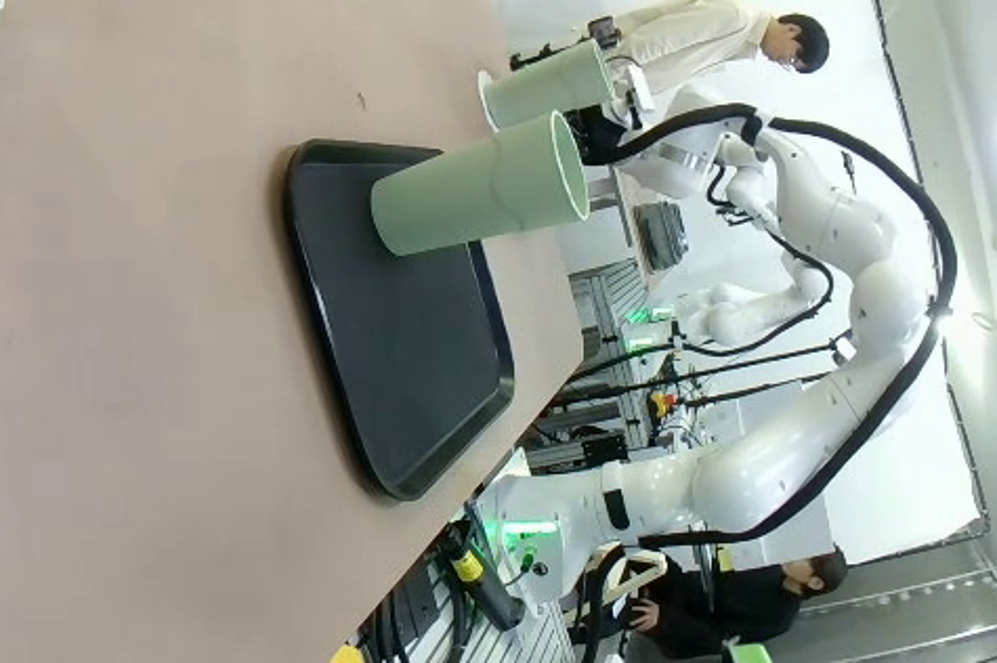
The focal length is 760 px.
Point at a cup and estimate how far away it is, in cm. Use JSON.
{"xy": [517, 183], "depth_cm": 52.0}
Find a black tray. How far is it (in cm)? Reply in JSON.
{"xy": [414, 336], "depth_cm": 61.9}
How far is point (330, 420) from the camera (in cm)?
47.3
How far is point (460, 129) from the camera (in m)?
0.87
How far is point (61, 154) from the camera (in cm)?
28.1
